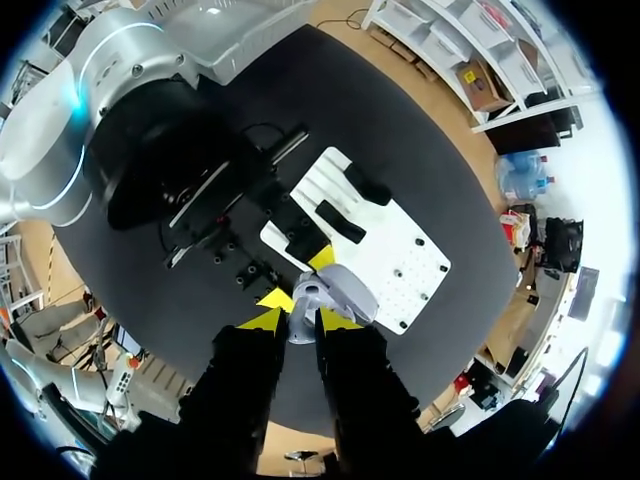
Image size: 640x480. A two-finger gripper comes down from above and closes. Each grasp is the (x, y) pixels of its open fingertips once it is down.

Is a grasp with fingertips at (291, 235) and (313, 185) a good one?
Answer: No

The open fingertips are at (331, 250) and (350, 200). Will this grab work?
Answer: Yes

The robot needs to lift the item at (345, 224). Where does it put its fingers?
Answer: [[325, 233], [345, 208]]

